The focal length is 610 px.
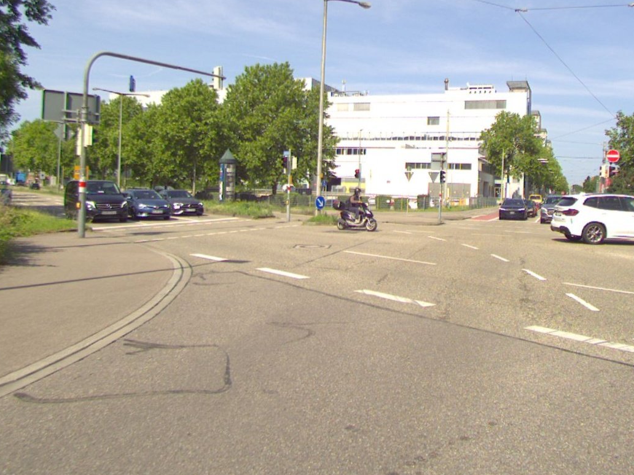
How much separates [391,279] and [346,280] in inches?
31.9

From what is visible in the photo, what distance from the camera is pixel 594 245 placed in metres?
18.4

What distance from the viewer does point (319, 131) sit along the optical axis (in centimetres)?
6715

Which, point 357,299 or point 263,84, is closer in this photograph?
point 357,299

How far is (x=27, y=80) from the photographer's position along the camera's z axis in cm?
2984

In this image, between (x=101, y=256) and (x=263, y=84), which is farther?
(x=263, y=84)

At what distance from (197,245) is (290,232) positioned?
5657mm

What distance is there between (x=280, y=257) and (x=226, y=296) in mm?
4925

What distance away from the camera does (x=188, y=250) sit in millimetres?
15041

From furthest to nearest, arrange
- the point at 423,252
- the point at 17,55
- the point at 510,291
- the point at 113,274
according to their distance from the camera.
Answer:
the point at 17,55, the point at 423,252, the point at 113,274, the point at 510,291

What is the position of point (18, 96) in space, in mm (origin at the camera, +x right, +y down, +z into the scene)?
(-14139, -6436, 29130)

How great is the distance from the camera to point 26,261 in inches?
446

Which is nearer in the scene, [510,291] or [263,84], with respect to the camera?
[510,291]

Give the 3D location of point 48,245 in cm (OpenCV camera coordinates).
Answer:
(-655, 17, 1522)

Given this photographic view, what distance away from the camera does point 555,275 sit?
37.0 feet

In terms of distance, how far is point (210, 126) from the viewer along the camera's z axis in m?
63.0

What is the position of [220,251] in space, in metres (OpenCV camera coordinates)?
(-2.29, 0.31, 14.74)

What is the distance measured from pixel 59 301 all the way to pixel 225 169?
5154 centimetres

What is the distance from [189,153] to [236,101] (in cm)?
773

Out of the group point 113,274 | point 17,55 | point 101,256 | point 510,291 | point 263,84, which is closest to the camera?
point 510,291

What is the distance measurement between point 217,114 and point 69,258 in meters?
52.1

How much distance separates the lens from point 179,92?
210 feet

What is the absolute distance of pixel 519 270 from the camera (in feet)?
39.0
